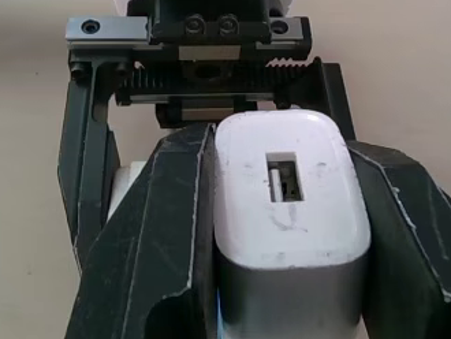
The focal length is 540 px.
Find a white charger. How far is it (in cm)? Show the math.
Location: (289, 237)
Endpoints: (219, 259), (367, 257)
Size in the image = √((367 - 219)² + (259 - 257)²) = 148 px
Real size ≈ 2.0 cm
Depth = focal length · real size / size in the image = 540 · 2.0 / 148 = 7.3 cm
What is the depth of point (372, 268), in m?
0.07
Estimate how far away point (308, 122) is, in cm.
9.5
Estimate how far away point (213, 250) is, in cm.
7.5
